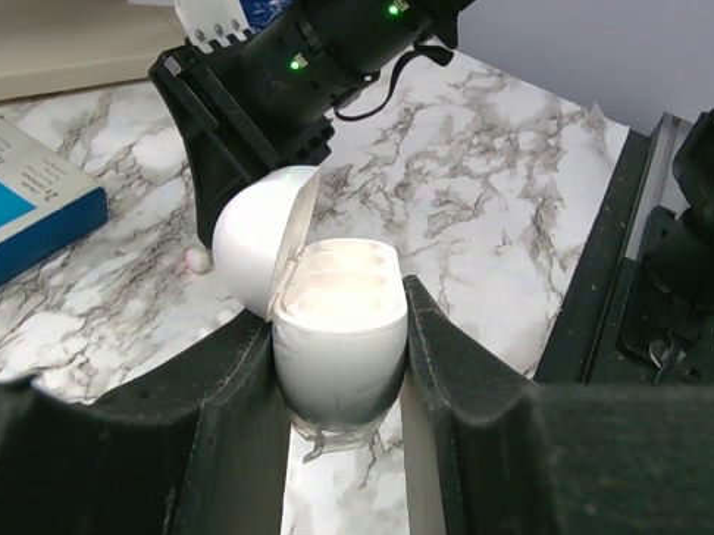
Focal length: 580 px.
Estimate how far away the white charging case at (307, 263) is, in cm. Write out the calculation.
Actual size ≈ 4.8 cm
Edges: (263, 179), (385, 410)
Size in pixels = √((385 − 263)² + (410 − 179)²) = 261 px
Depth = focal length × actual size / size in pixels = 580 × 4.8 / 261 = 10.7 cm
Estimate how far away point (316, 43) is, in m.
0.27
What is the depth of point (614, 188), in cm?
56.9
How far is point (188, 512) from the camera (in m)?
0.06
